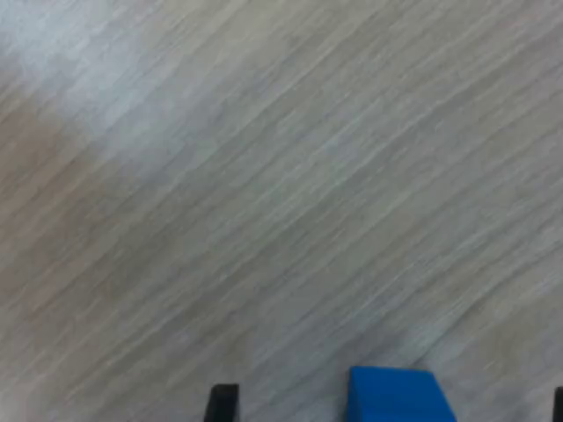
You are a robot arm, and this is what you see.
Along the optical axis, the spot at pixel x=250, y=404 is offset behind the spot at pixel x=413, y=19 by 2.4 centimeters.
The image puts the spot at pixel x=78, y=153 at a depth of 15.0 centimeters.
A straight line from the spot at pixel x=250, y=404 to the spot at pixel x=437, y=260 would be 7.2 centimeters long.
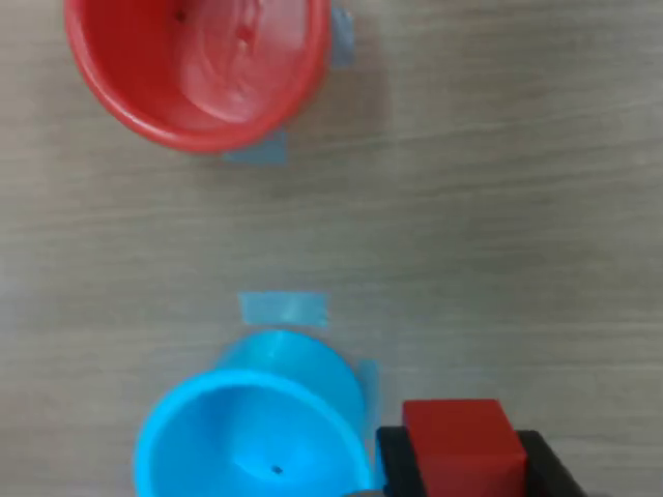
Along the optical axis, the spot at pixel x=573, y=362 is offset behind the spot at pixel x=307, y=393 by 6.2 centimeters.
The image puts the spot at pixel x=370, y=235 at a depth of 30.7 centimeters.
A straight line from the spot at pixel x=307, y=393 to the spot at pixel x=370, y=235 would be 9.2 centimeters long.
